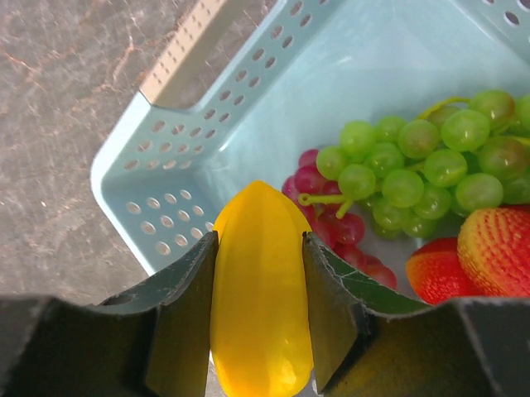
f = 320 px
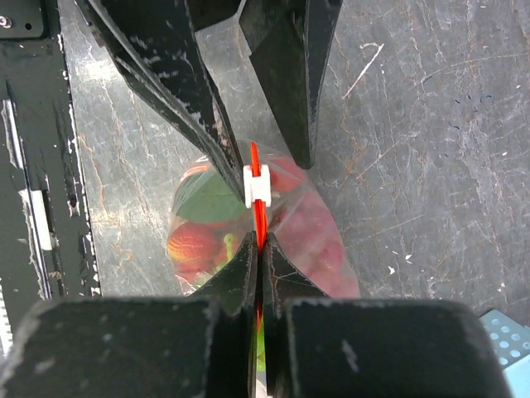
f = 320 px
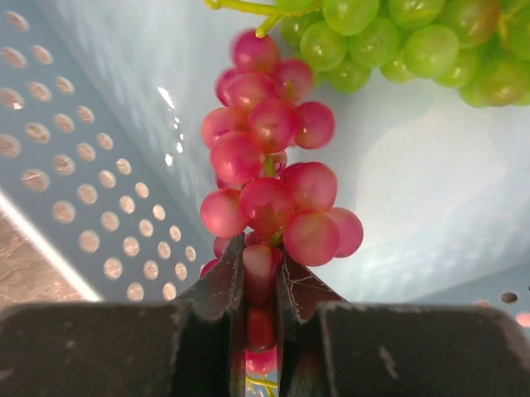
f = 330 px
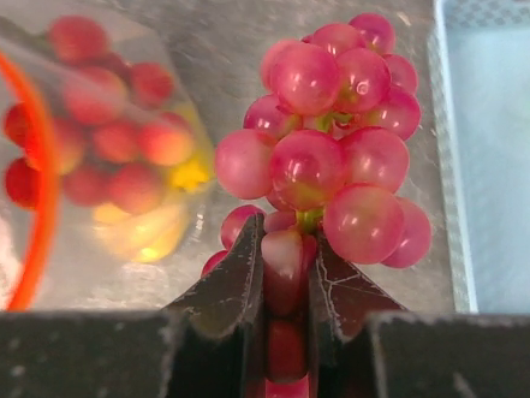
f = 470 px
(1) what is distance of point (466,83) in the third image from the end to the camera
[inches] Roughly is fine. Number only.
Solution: 14
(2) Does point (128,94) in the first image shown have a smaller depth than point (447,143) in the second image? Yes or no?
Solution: yes
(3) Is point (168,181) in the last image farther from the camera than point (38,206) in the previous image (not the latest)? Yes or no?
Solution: yes
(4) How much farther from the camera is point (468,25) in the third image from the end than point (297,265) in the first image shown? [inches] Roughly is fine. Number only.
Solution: 8
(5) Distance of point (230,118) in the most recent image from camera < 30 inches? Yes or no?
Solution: yes
